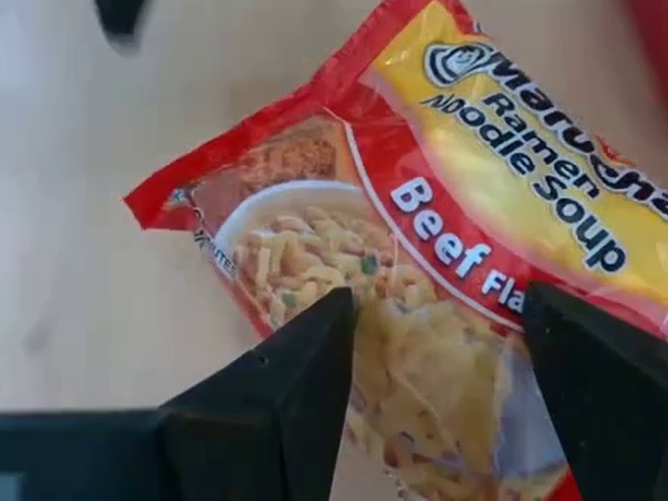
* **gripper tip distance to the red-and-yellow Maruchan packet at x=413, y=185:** 3 cm
